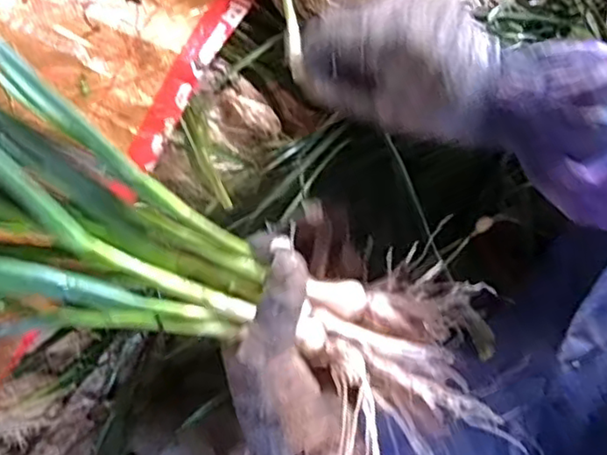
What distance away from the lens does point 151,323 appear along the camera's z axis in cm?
37.2

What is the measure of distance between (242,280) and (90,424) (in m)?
0.46

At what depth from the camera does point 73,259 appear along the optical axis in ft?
1.21

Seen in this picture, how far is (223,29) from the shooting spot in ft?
1.51

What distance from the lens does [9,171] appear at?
0.37m

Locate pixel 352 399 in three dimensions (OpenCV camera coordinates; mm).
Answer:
(25, 86, 351)

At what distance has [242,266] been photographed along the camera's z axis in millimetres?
366

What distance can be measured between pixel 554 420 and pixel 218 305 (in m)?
0.24

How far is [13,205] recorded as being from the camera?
373mm

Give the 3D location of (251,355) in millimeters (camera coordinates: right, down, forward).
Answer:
(-27, 62, 339)

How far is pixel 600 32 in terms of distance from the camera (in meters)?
0.61

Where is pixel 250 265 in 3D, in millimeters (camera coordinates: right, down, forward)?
(-31, 18, 365)

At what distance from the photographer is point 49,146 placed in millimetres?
372

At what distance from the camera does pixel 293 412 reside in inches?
13.47
